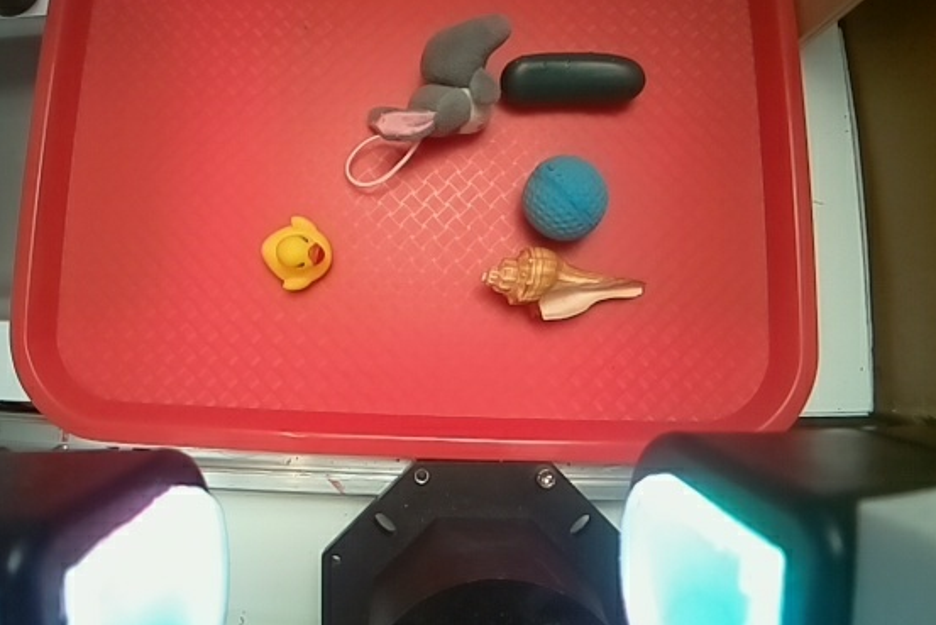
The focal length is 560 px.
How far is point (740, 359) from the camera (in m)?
0.285
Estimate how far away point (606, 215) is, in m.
0.294
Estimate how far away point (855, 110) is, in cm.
30.0
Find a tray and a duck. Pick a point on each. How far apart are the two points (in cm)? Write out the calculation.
Tray: pixel (188, 60), depth ≈ 30.6 cm
Duck: pixel (298, 253), depth ≈ 27.9 cm
Gap across the image ≈ 12.9 cm
Depth gap = 30.6 - 27.9 = 2.7 cm
Distance = sqrt(gap across the image^2 + depth gap^2) = sqrt(12.9^2 + 2.7^2) = 13.2 cm
